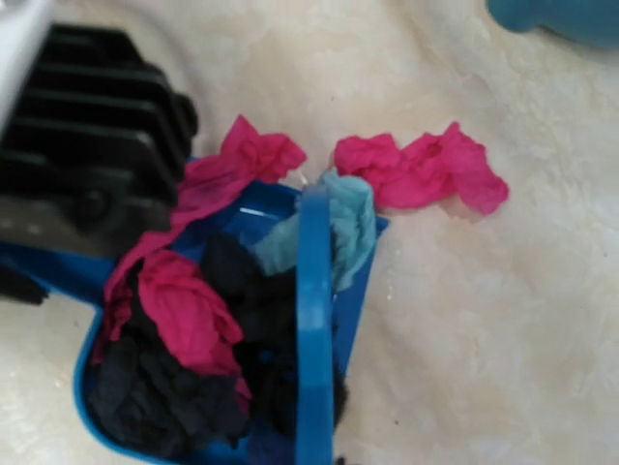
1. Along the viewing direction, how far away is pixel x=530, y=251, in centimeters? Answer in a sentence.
Pixel x=530, y=251 has a depth from the camera of 24.5 cm.
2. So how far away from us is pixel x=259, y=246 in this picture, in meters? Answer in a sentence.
Pixel x=259, y=246 has a depth from the camera of 0.201 m.
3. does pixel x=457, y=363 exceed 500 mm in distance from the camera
nope
